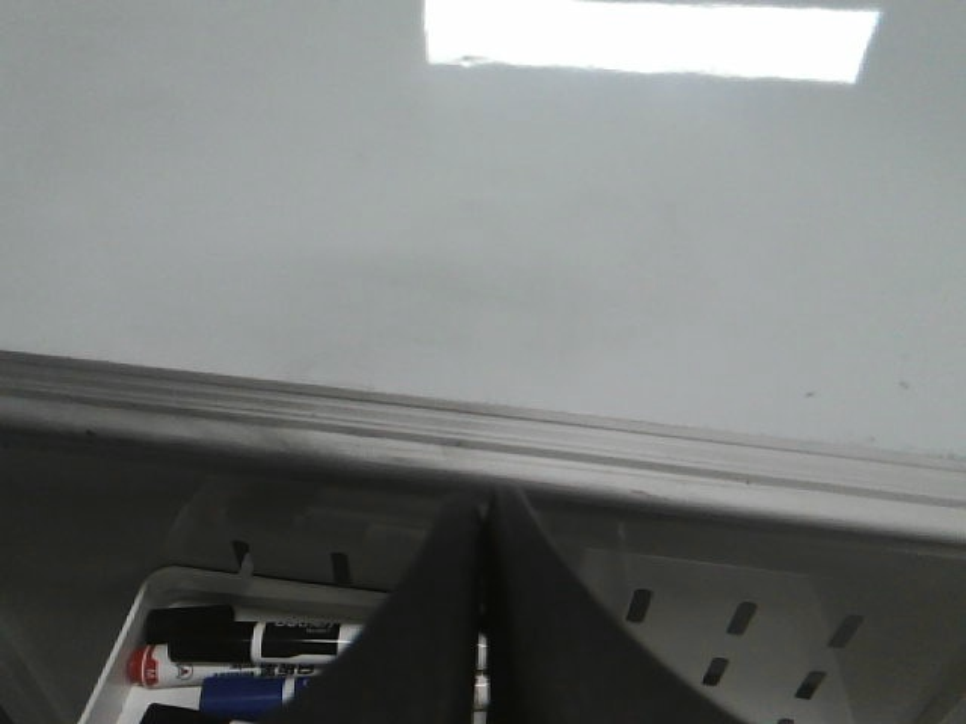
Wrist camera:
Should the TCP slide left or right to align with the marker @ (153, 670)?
left

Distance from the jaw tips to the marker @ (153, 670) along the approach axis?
12.5 cm

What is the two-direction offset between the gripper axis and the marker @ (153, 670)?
12.7 cm left, 14.4 cm down

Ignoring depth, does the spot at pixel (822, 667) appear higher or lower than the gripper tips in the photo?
lower

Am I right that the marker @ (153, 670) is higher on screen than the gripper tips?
no

